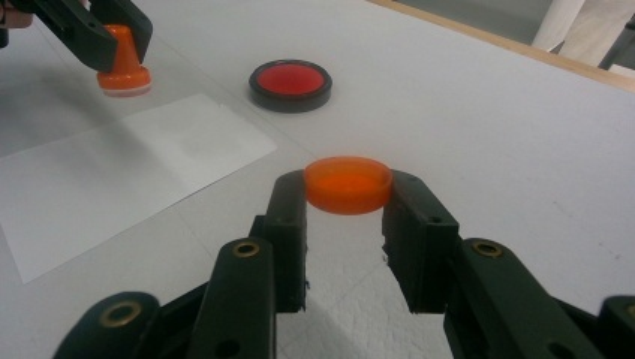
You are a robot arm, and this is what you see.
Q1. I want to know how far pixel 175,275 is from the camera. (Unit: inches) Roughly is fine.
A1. Approximately 6 inches

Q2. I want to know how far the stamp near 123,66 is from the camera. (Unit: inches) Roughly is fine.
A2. Approximately 7 inches

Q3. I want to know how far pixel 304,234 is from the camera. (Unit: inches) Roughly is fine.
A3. Approximately 3 inches

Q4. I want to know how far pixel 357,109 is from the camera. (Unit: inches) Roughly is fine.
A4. Approximately 10 inches

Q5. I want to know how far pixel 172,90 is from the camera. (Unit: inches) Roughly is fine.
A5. Approximately 11 inches

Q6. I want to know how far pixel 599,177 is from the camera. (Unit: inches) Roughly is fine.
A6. Approximately 9 inches

